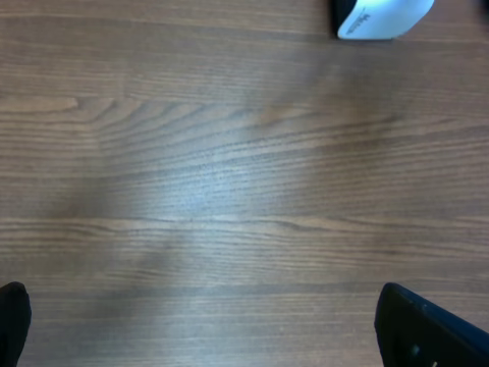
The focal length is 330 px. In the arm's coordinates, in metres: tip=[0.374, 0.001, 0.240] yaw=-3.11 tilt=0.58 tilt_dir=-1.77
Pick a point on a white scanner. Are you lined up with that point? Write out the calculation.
White scanner: pixel (371, 19)
Where the gripper would land: (159, 243)
Offset right in the image ≈ 0.221 m
Offset up in the image ≈ 0.241 m
Image right, in the arm's axes = (cos(yaw), sin(yaw)) = (cos(-3.11), sin(-3.11)) = (-1.000, -0.032)
Image up, in the arm's axes = (-sin(yaw), cos(yaw)) = (0.032, -1.000)
Move = offset right * image right + offset up * image up = 0.221 * (-1.000, -0.032) + 0.241 * (0.032, -1.000) = (-0.213, -0.248) m
Goal = tip + move = (0.374, 0.001) + (-0.213, -0.248) = (0.161, -0.247) m
Length of the move = sqrt((-0.213)^2 + (-0.248)^2) = 0.327 m
Lined up (within 0.02 m)? 0.327 >= 0.02, so no
